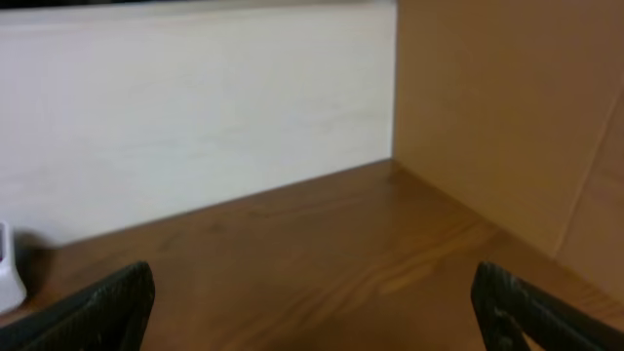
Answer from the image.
The spot at pixel (39, 162) is at a depth of 51.0 centimetres.
The distance from the spot at pixel (302, 40) to the spot at pixel (35, 181) is 52.4 centimetres.
The estimated depth of the spot at pixel (381, 185) from the camera is 69.6 centimetres.
Of the spot at pixel (576, 324) and the spot at pixel (35, 181), the camera is farther from the spot at pixel (35, 181).
